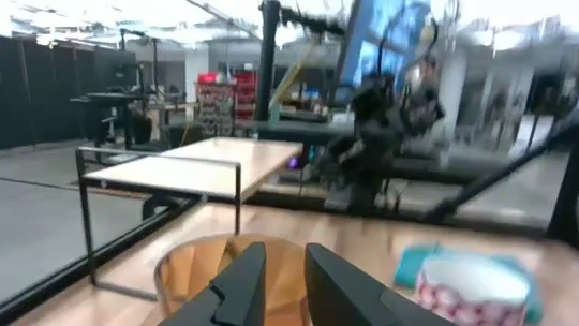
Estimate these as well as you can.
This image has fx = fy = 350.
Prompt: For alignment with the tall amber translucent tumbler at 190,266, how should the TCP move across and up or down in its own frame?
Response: left by 5.1 centimetres / down by 6.2 centimetres

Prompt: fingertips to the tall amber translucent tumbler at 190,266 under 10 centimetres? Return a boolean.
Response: false

